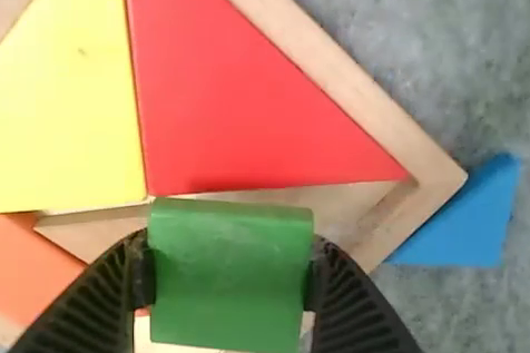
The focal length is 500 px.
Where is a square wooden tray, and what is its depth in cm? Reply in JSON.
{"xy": [322, 70], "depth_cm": 12.4}
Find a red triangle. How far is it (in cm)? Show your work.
Position in the image: (219, 81)
Edge pixels: (144, 162), (264, 37)
Size in pixels = sqrt((264 - 144)^2 + (162 - 37)^2) = 173 px
Real size ≈ 4.3 cm
Distance from the camera = focal length * real size / size in pixels = 500 * 4.3 / 173 = 12.4 cm
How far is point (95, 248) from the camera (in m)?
0.136
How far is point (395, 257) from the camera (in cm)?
14.2
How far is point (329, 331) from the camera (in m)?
0.093
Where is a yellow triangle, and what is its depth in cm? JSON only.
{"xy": [42, 104], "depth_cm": 12.1}
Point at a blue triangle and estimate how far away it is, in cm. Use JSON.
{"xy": [465, 215], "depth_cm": 14.0}
